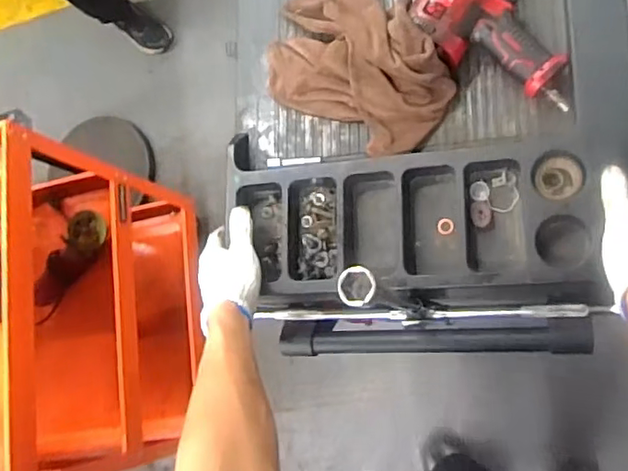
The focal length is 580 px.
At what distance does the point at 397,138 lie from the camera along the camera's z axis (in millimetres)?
677

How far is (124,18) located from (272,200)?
141.8cm

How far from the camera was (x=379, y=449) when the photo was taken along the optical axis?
1467mm

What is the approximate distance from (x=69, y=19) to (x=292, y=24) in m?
1.43

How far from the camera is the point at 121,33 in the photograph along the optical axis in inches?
74.58

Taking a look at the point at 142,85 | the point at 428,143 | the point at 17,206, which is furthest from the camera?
the point at 142,85

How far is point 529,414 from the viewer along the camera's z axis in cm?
137.8

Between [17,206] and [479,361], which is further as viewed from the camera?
[479,361]

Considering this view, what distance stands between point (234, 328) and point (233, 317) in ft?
0.05

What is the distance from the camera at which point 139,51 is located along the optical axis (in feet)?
6.20

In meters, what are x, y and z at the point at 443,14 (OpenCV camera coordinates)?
(0.142, -0.241, 0.630)

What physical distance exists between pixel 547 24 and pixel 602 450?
107.6 centimetres

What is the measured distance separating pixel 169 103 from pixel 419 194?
1.38 metres

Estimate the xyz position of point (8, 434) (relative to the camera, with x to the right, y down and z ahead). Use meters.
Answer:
(-0.487, 0.320, 0.957)

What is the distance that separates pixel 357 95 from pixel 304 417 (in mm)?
1054

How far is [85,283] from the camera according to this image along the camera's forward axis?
53.59 inches

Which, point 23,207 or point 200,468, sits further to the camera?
point 23,207

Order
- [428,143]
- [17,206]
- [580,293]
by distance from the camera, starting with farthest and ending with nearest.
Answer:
[17,206], [428,143], [580,293]

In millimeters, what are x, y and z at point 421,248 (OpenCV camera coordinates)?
(123, 15, 656)

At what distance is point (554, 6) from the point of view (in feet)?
2.12

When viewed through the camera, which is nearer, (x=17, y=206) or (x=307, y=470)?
(x=17, y=206)

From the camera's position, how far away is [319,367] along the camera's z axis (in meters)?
1.53

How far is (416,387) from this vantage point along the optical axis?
146.0cm
